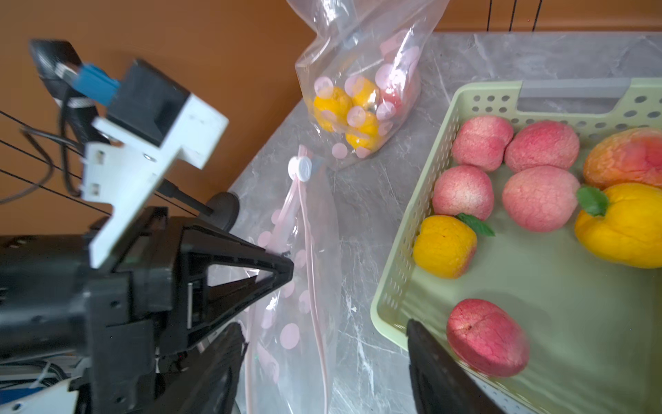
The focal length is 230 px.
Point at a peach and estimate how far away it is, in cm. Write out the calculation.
Position in the image: (487, 337)
Endpoints: (468, 365), (507, 313)
Size in the image = √((507 − 468)² + (365 − 313)²) = 65 px
Actual size ≈ 5.4 cm
Depth = focal length × actual size / size in the image = 230 × 5.4 / 65 = 19.1 cm
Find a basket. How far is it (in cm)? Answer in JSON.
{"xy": [394, 286], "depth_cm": 25.2}
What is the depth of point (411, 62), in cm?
27.6
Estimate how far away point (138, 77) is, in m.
0.10
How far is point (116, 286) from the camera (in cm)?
9.4
